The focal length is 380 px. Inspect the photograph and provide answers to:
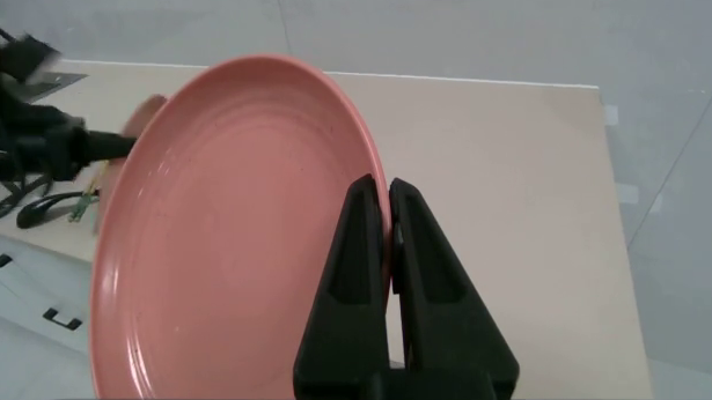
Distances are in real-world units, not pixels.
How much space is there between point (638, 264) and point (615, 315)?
0.68 m

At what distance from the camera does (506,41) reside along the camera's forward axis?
0.68m

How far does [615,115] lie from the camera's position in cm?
68.5

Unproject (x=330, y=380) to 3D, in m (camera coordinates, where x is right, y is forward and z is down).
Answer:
(-0.004, 0.063, 0.030)

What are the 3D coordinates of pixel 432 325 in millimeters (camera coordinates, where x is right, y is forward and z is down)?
(15, 74, 25)

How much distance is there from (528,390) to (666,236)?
72.8cm

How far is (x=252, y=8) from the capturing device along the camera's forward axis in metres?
0.83

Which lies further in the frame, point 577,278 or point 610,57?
point 610,57

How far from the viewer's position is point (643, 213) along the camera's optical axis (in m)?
0.79

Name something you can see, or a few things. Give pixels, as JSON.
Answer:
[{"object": "plate", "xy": [132, 131]}]

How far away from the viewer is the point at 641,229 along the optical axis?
0.82m

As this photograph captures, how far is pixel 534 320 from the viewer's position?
0.35 m

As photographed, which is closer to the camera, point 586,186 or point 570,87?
point 586,186

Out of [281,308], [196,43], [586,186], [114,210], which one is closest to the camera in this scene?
[281,308]

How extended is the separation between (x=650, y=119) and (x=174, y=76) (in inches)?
41.48

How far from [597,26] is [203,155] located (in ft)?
2.24

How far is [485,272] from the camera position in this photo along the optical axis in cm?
39.9

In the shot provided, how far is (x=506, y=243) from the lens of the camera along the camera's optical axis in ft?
1.40
